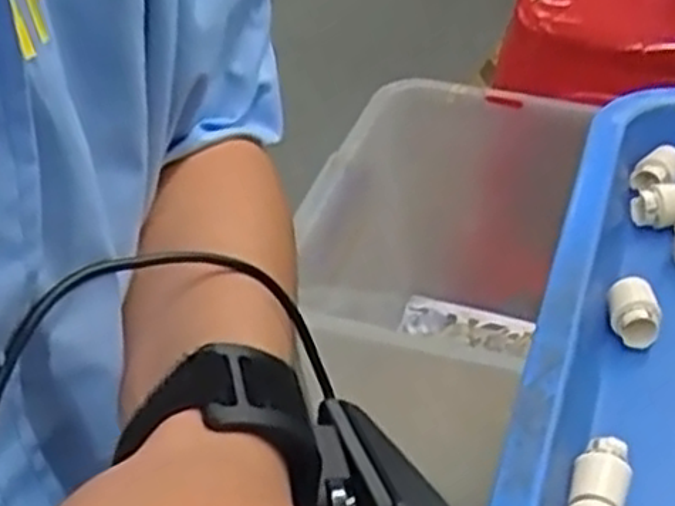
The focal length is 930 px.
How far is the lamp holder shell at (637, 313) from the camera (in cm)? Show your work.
Edges: (634, 276), (634, 350)
Real size ≈ 3.2 cm
Size in pixels = 350 − 276 = 74 px
Depth = focal length × real size ÷ size in pixels = 930 × 3.2 ÷ 74 = 40.2 cm
